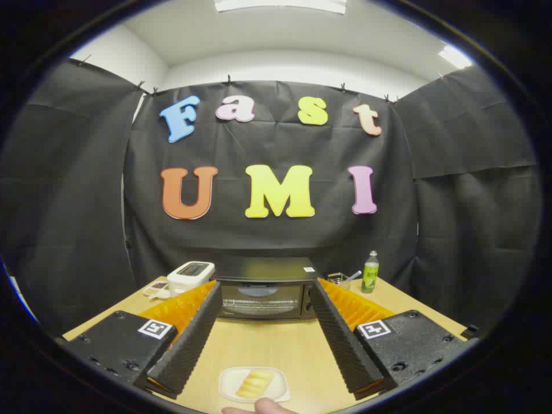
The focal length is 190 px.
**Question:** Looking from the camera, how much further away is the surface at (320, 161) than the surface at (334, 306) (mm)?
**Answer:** Approximately 902 millimetres.

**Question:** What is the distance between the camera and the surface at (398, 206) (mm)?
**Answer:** I'd say 952 millimetres.

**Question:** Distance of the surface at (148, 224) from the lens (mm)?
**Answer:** That's 826 millimetres.

